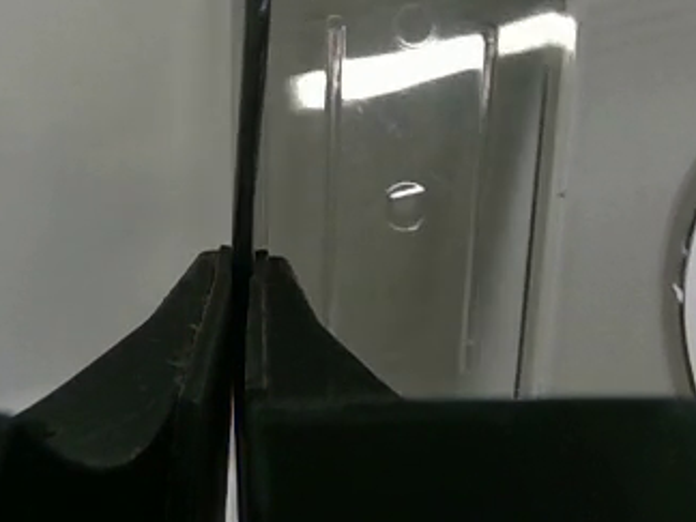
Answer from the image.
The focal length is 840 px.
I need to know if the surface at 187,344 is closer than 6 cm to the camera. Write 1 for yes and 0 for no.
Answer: 0
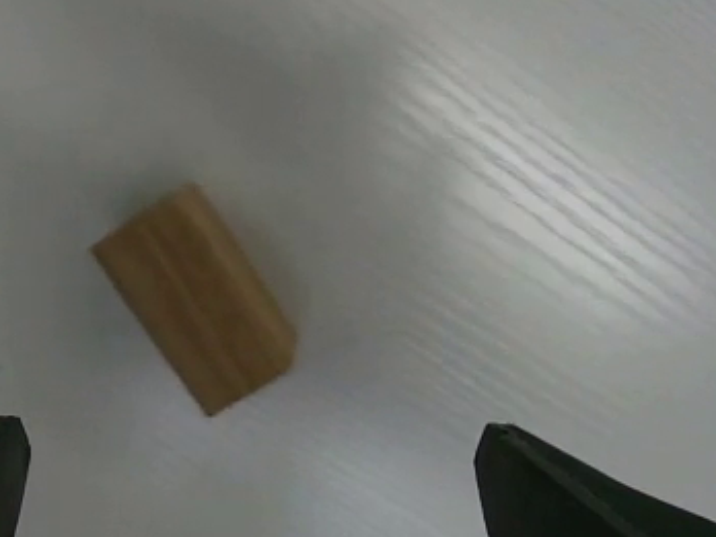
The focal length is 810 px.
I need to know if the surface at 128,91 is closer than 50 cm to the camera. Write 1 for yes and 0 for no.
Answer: 1
